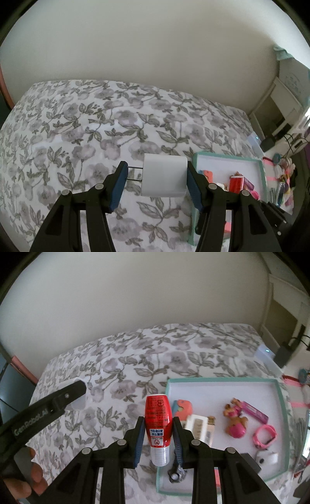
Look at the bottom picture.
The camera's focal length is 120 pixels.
Compute the depth difference, point (x=145, y=332) minus the red bottle at (x=159, y=422). Measure in cm. Answer in JSON. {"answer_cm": 32.0}
Let me know the depth of point (x=136, y=455). Measure in cm. Answer in JSON. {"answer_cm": 6.9}
How far is point (x=161, y=323) from me, looking through this camera in cm? Answer in JSON. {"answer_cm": 45.1}
Distance from camera to point (x=125, y=359) minus distance to point (x=191, y=452): what is it in cm? Answer in JSON. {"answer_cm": 27.6}
Is point (x=155, y=360) less than 20 centimeters out from the lens? Answer in JSON. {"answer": false}
